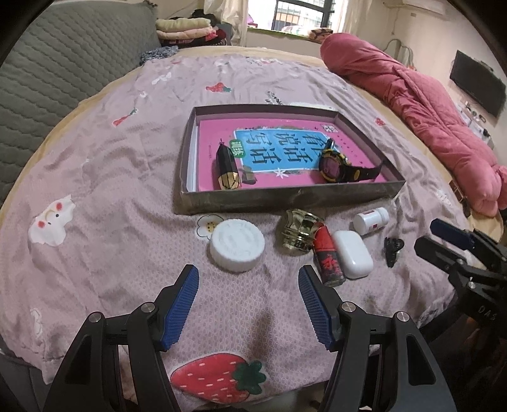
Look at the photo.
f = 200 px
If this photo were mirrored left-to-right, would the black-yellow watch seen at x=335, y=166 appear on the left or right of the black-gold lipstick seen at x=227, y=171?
left
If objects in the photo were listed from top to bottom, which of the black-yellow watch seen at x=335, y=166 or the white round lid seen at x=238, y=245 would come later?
the white round lid
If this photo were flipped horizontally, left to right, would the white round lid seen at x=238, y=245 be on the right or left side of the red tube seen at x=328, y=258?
right
